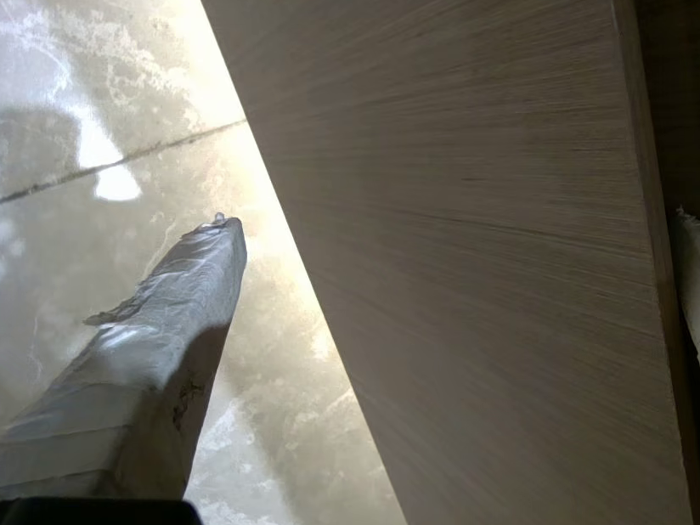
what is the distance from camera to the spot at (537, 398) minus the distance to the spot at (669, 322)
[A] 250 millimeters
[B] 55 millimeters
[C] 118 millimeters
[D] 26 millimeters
B
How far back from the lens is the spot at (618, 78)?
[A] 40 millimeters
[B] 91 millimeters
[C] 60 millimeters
B
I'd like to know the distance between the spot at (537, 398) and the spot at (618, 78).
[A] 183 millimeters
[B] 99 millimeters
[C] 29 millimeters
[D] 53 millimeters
B
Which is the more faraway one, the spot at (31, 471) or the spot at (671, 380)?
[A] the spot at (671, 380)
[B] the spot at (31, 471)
A
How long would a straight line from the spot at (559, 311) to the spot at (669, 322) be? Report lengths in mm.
30 millimeters
